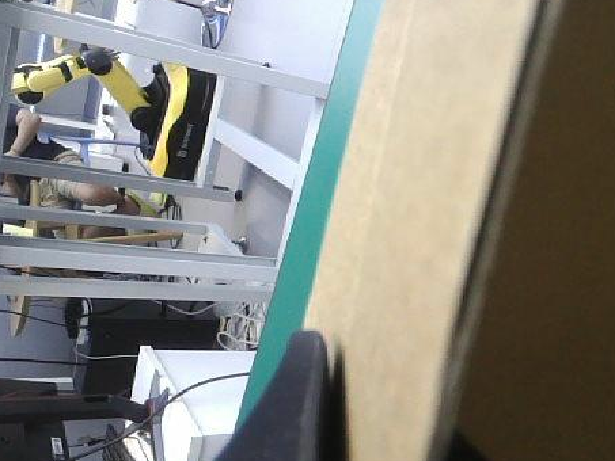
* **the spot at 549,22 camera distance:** 2.5 in
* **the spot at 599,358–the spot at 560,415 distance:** 0.3 in
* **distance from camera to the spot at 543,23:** 2.5 in
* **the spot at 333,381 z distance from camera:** 4.0 in
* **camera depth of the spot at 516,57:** 2.6 in
